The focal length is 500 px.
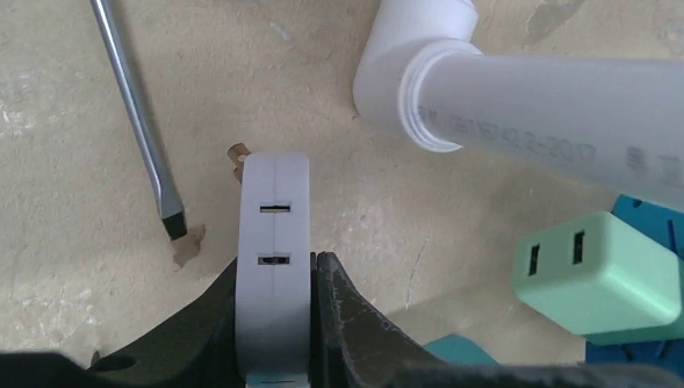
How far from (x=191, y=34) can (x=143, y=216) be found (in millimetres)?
64

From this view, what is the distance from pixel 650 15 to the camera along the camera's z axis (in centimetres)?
23.0

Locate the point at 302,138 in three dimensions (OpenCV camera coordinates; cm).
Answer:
(-1.5, -2.1, 18.4)

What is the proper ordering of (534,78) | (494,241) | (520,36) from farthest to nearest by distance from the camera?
(494,241) → (520,36) → (534,78)

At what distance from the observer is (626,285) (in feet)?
0.496

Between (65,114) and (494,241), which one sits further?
(494,241)

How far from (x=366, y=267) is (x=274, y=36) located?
9.9cm

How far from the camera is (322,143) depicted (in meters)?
0.188

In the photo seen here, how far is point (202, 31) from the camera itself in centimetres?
16.2

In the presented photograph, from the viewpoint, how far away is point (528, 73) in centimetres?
10.6

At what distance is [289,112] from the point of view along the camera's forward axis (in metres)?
0.180

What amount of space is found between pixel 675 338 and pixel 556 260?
0.151ft

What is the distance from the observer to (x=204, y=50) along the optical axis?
164 millimetres

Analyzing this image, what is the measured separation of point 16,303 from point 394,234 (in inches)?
5.54

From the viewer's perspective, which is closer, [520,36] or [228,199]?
[228,199]

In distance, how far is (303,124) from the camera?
0.183 meters

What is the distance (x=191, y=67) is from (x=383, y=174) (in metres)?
0.084

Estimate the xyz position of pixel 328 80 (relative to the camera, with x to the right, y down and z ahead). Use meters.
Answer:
(-0.005, -0.042, 0.182)

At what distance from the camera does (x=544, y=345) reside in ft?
0.850

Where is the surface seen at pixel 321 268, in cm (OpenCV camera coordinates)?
(-0.6, 2.0, 13.5)

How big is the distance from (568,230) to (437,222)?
60 mm

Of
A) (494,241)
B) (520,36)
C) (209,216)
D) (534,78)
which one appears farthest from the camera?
(494,241)
